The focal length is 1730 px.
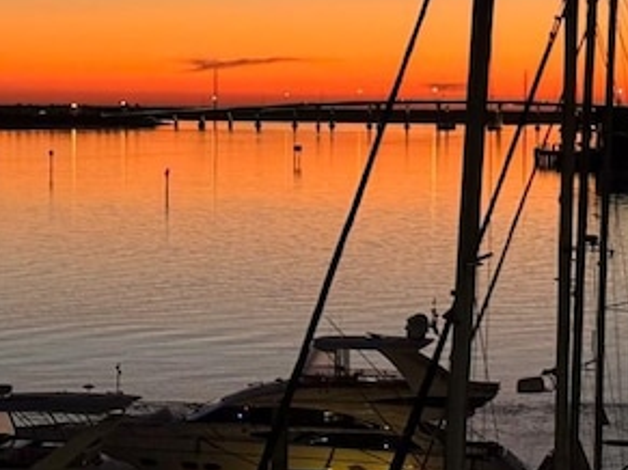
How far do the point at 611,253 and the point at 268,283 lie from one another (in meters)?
28.5

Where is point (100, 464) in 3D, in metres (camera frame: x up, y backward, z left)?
(-2.52, -18.93, 2.34)

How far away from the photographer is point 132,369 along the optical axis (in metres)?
35.6

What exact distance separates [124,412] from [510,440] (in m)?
8.45

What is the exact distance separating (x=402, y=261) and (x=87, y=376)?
26508 millimetres

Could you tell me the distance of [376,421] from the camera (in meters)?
22.7

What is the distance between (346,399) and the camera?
23083mm

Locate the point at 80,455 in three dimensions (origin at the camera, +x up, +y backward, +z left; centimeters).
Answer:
(-239, -1871, 252)

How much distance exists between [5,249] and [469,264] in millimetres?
52994

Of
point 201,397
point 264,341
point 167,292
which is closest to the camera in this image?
point 201,397

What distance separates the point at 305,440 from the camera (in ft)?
71.6

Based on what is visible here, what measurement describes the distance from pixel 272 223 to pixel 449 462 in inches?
2626

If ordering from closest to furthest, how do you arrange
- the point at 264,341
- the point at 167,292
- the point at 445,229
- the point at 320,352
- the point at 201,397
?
the point at 320,352
the point at 201,397
the point at 264,341
the point at 167,292
the point at 445,229

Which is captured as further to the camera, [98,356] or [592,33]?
[98,356]

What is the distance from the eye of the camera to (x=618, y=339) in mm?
41794

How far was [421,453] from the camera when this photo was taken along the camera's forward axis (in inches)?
827

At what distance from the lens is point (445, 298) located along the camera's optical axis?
48966mm

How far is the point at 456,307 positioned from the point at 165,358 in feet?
87.5

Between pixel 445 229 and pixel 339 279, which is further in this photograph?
pixel 445 229

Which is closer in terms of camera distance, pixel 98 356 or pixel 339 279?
pixel 98 356

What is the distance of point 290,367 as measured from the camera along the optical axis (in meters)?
35.4

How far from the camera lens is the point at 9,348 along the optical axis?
1511 inches

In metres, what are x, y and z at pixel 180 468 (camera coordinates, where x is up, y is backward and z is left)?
(-3.00, -22.16, 1.71)
